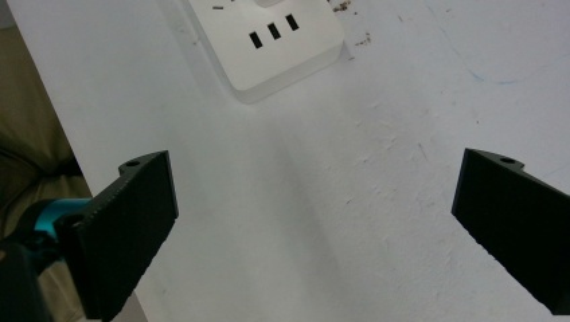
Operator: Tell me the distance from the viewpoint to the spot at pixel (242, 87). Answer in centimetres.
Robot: 19.6
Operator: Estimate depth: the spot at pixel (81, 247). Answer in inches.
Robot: 2.3
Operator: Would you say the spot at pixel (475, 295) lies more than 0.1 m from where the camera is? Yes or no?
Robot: yes
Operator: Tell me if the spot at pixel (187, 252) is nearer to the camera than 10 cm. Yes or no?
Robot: no
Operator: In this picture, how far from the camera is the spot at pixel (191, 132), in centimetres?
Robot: 22.2
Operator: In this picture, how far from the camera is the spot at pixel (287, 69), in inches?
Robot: 7.7
